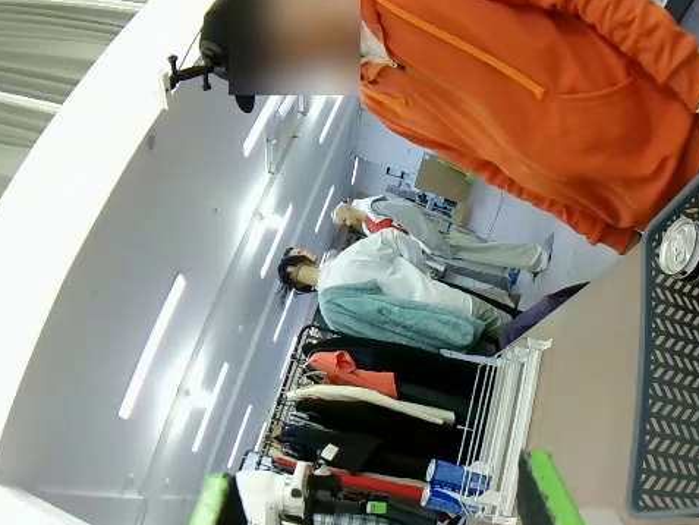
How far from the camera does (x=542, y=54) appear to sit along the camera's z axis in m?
0.650

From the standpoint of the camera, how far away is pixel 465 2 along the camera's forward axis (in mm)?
648

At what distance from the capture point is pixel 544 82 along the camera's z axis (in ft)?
2.171

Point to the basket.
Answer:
(692, 395)

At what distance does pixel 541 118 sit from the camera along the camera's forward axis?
2.240 ft

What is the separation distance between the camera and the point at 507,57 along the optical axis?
66.1 centimetres

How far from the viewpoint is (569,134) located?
676mm

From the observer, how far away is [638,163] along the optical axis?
671 mm
